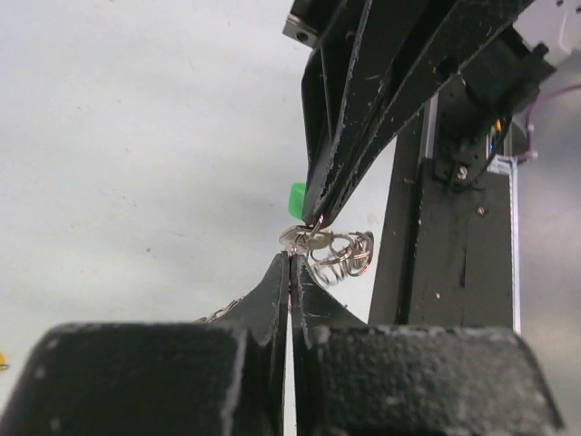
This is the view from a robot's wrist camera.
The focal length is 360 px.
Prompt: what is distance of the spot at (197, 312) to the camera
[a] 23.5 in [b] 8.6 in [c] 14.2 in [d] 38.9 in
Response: c

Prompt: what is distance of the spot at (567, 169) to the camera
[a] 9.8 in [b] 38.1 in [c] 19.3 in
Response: c

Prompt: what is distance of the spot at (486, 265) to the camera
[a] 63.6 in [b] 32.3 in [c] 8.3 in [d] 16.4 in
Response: d

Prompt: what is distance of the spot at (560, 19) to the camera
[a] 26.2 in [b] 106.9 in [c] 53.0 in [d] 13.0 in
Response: d

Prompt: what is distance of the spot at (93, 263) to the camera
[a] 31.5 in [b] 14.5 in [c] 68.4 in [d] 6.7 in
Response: b

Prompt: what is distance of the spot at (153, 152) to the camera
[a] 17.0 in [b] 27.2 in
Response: a

